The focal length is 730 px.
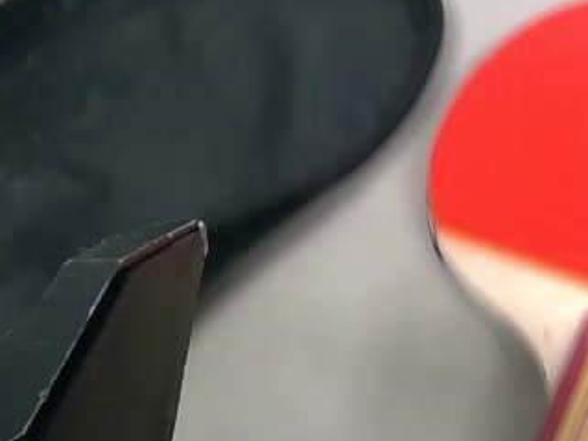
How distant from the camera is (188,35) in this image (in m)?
0.275

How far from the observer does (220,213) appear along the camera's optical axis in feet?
0.714

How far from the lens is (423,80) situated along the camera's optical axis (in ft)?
0.780

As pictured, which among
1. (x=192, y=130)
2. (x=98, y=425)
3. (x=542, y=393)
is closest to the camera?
(x=98, y=425)

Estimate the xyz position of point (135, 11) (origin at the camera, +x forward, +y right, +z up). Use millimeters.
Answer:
(289, -63, 83)

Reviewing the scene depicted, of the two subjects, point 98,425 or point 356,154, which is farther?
point 356,154

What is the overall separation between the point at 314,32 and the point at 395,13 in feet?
0.101

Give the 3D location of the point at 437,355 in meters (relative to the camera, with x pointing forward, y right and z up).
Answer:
(0.187, 0.037, -0.034)

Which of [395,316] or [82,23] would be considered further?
[82,23]

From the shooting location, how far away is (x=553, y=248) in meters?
0.193

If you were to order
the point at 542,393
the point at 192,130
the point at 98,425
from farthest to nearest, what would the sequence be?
the point at 192,130 → the point at 542,393 → the point at 98,425

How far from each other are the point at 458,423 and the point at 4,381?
0.430ft

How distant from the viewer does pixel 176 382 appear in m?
0.091

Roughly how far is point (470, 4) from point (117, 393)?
0.769 feet

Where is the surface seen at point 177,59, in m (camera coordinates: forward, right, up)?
(0.268, -0.042, 0.059)

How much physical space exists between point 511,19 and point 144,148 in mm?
140

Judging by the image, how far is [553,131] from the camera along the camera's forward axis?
0.705ft

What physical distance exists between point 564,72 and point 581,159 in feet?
0.118

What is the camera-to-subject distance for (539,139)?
214 mm

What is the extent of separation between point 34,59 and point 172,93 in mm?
64

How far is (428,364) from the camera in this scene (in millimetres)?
186

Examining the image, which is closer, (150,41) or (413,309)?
(413,309)

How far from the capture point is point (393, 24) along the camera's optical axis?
258 mm
